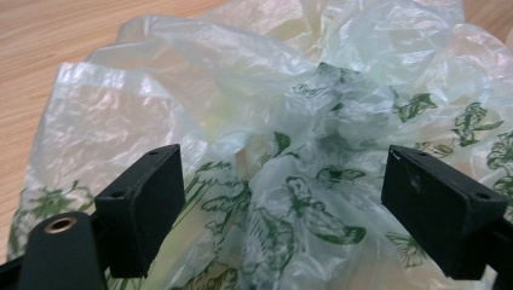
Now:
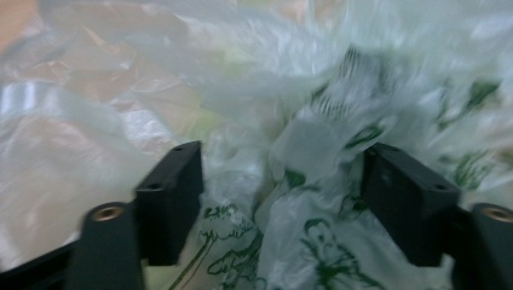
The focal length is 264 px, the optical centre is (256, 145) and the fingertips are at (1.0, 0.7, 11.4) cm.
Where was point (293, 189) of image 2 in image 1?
[281, 153]
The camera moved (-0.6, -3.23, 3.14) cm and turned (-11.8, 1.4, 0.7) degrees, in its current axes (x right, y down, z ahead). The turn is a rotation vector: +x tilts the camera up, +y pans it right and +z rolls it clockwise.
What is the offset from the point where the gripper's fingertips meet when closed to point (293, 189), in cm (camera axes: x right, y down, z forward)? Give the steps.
Match in image 1: (281, 153)
Lens distortion: small
With the camera's turn undone = (281, 153) rotated by (11.8, -1.4, -0.7) degrees = (275, 98)
Parallax in y = 98 - 189 = -91 px
Pixels from centre = 98 - 145 = -47 px
Depth = (focal length × move down - pixels from centre × move ahead) / parallax = (264 × (-3.23) - (-47) × 3.14) / (-91) = (-852.72 - (-147.58)) / (-91) = -705.14 / (-91) = 7.7 cm
Right of the camera = (x - centre x) × depth / focal length = (293 - 256) × 7.7 / 264 = 1.1 cm
Down from the camera = (y - centre y) × depth / focal length = (189 - 145) × 7.7 / 264 = 1.3 cm
From the fingertips = (right, down, depth) - fingertips = (1.1, 1.3, 7.7) - (1.0, 0.7, 11.4) = (0.1, 0.6, -3.7) cm
Would closing now pinch that exact spot? maybe
